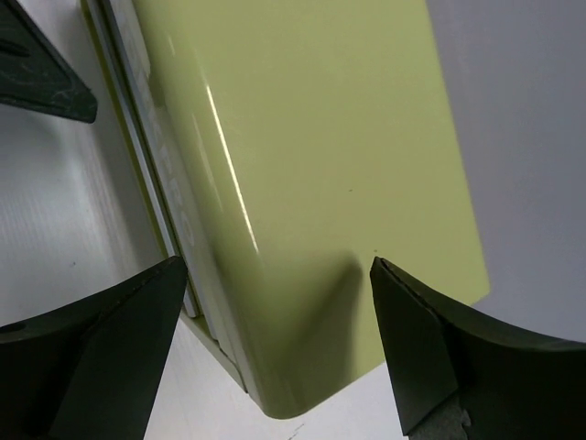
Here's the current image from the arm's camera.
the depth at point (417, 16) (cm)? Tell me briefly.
The distance from the camera to point (417, 16) is 17.6 cm.

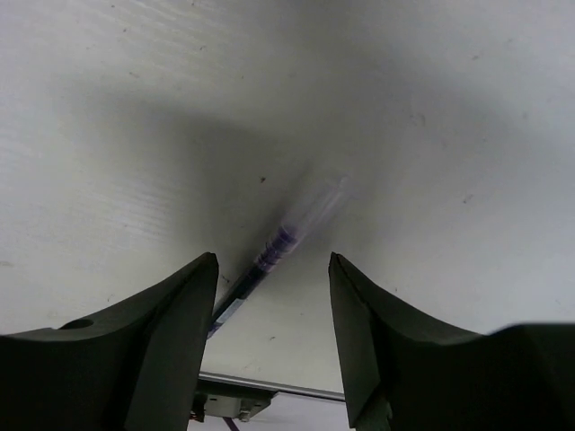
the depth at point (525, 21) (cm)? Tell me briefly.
The distance from the camera to point (525, 21) is 8.5 cm.

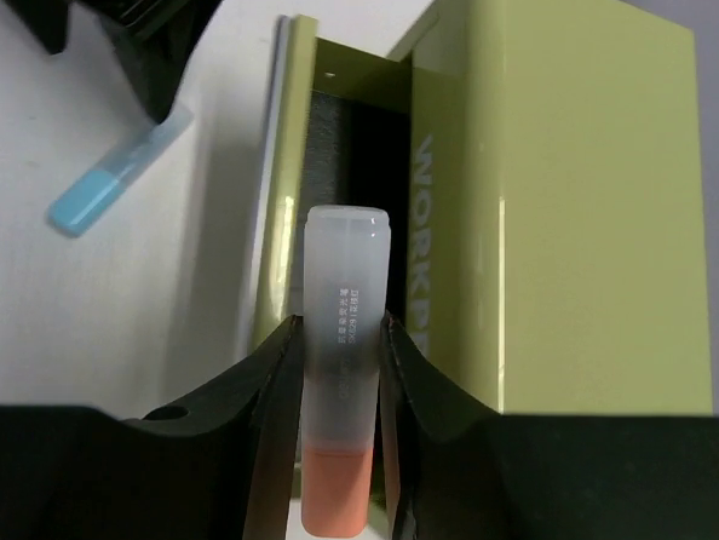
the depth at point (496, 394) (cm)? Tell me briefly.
The distance from the camera to point (496, 394) is 18.4 cm.

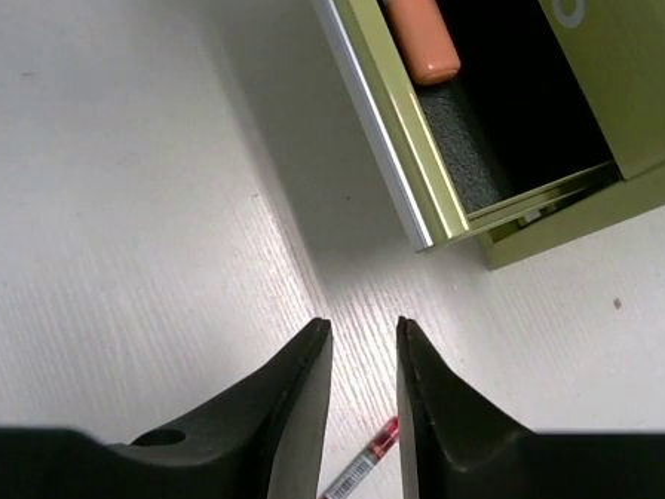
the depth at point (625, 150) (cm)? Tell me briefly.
The distance from the camera to point (625, 150) is 20.7 cm.

